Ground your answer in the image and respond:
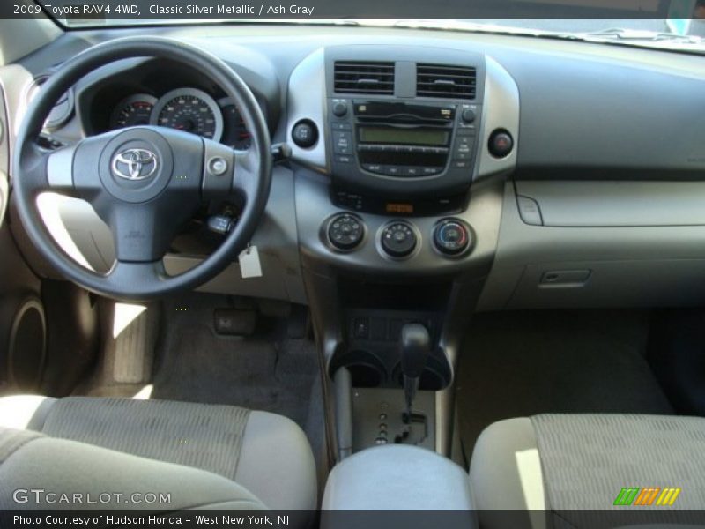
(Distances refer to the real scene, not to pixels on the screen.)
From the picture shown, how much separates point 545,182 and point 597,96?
23 cm

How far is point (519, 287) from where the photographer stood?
70.2 inches

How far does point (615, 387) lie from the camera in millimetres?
2188

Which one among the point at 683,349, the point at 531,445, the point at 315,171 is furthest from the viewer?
the point at 683,349

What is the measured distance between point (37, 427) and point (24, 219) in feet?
1.33

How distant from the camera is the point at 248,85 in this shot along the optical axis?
150 centimetres

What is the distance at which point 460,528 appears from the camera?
93 centimetres

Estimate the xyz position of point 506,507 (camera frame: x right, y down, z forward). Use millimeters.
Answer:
(274, 432, 1182)

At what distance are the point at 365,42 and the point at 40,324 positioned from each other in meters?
1.18

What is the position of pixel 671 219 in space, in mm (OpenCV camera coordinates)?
(788, -112, 1642)

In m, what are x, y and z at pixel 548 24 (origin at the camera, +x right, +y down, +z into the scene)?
(0.55, -0.68, 1.87)

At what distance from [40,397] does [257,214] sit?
0.59 m

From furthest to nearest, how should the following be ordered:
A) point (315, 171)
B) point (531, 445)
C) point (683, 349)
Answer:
1. point (683, 349)
2. point (315, 171)
3. point (531, 445)

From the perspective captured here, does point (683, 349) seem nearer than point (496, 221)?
No

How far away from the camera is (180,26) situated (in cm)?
184

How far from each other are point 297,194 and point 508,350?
104cm

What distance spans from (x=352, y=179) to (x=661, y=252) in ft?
2.65

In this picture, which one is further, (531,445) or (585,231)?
(585,231)

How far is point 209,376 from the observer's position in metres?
2.19

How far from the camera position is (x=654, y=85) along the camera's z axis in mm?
1594

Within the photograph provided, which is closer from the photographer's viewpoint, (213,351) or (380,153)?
(380,153)

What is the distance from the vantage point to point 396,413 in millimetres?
1689

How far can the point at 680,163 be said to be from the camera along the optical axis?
1.60 meters
